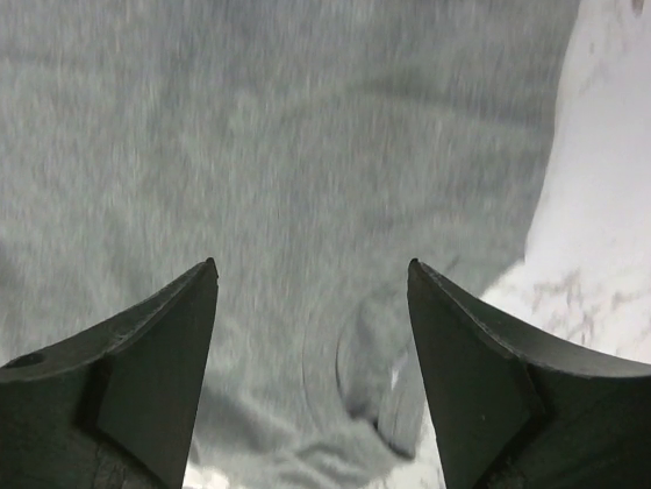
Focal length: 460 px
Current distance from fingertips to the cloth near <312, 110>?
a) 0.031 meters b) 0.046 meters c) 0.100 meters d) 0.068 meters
c
